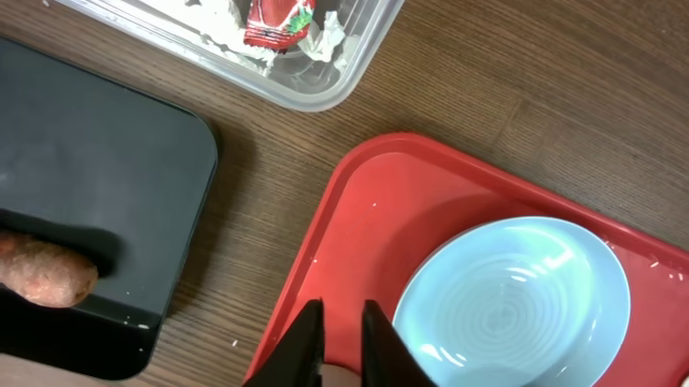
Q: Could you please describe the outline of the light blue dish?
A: Rounded, roughly oval
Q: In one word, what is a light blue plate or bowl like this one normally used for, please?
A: Eating
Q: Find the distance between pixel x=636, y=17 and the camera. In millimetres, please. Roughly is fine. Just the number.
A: 228
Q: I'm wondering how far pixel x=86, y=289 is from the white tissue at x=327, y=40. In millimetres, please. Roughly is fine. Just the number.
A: 219
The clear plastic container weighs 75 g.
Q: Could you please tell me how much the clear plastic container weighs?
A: 75 g
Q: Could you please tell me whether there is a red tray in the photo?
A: Yes, there is a red tray in the photo.
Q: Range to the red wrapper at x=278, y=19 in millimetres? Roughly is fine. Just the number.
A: 175
